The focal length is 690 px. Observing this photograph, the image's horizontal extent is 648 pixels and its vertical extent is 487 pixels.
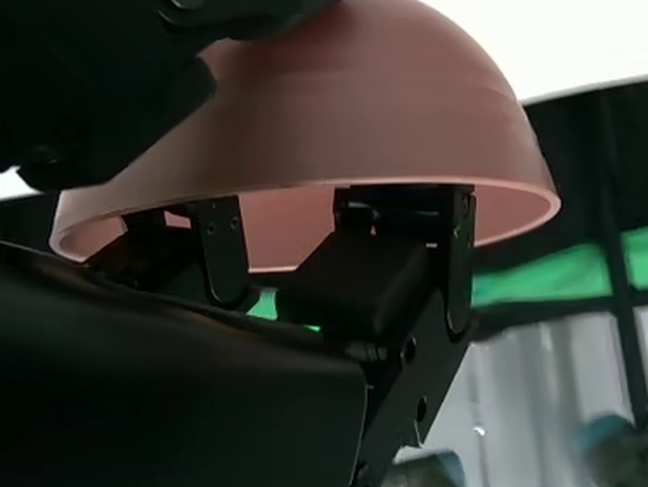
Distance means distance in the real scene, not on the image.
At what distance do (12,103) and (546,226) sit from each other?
71.6 cm

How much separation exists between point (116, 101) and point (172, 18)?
0.039ft

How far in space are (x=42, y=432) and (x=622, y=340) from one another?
2.520ft

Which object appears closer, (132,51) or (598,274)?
(132,51)

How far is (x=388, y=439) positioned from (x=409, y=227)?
0.131ft

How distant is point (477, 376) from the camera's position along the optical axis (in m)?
1.94

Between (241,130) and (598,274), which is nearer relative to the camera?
(241,130)

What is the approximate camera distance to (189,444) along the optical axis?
7.4cm

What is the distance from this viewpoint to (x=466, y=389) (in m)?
1.95

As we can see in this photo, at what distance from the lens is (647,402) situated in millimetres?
733

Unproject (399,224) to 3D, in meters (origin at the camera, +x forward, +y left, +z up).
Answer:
(0.133, -0.015, 0.004)

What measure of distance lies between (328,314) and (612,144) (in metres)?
0.69

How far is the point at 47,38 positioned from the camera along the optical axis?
0.241ft

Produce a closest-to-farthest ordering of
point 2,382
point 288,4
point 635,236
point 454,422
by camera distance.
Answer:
point 2,382 < point 288,4 < point 635,236 < point 454,422

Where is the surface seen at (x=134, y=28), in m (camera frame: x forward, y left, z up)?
(0.079, 0.022, 0.025)

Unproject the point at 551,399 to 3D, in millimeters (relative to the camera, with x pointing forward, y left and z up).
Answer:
(1896, -636, -434)

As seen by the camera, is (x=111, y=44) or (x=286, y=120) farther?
(x=286, y=120)

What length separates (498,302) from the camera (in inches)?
37.68

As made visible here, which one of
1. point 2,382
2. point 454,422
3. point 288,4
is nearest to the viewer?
point 2,382

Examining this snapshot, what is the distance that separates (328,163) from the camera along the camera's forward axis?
109 mm

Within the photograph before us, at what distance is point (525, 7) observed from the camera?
0.34m

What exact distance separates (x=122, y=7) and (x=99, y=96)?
0.01 meters

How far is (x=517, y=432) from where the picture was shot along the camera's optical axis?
192.5cm
